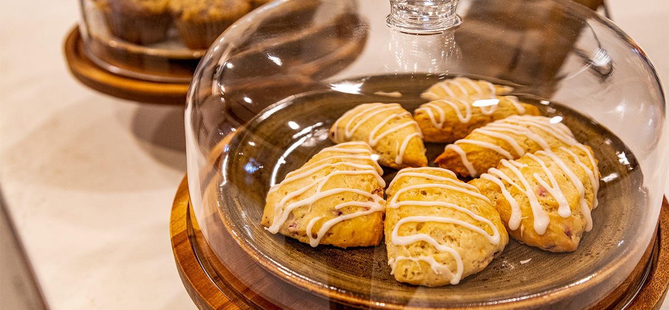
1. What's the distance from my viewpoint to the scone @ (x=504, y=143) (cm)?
56.3 cm.
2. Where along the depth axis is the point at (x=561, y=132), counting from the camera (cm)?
56.4 cm.
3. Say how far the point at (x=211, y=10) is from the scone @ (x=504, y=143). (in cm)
34.0 cm.
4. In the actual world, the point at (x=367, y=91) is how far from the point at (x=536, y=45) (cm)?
12.1 cm.
